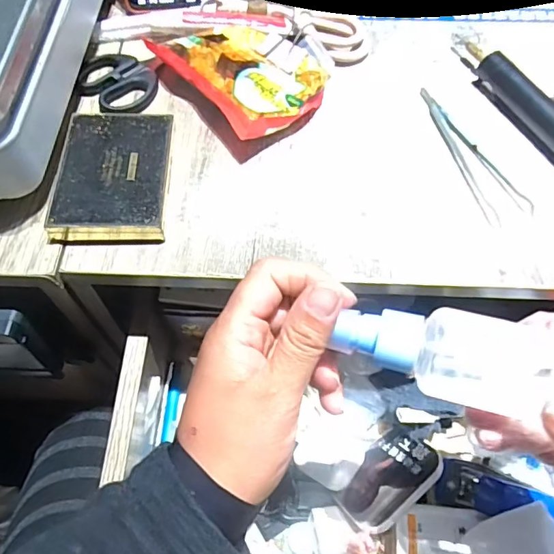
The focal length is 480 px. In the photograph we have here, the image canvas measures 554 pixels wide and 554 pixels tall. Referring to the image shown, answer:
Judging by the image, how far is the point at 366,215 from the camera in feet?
1.085

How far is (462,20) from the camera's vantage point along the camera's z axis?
1.422 feet

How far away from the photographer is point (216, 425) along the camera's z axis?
20.7 cm

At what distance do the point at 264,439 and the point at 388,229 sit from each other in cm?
17.5

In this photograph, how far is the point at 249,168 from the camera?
34.9 cm

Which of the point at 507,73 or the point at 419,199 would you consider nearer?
the point at 419,199

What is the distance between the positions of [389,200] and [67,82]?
24.3 cm

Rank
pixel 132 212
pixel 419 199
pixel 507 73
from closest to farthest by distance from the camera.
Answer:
pixel 132 212 → pixel 419 199 → pixel 507 73

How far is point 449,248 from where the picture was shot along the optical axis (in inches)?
12.58

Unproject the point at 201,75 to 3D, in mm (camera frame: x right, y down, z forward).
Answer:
(-56, -149, 357)

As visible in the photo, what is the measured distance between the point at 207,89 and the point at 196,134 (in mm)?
33

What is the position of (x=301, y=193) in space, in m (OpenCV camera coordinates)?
(0.018, -0.059, 0.340)

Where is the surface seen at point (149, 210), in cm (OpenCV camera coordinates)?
(-8.3, -4.3, 31.2)

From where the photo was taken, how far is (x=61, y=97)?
33.3cm

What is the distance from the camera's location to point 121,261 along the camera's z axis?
0.312m

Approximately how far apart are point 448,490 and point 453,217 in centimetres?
21.2

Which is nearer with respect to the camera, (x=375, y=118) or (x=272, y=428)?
(x=272, y=428)

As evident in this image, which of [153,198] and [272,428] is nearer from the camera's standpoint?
[272,428]

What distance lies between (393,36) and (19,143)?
31.5 centimetres

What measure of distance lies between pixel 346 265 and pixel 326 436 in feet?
0.601

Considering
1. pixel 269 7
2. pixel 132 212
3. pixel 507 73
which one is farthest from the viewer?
pixel 269 7

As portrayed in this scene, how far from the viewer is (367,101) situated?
380mm

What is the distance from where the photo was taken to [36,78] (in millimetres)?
294
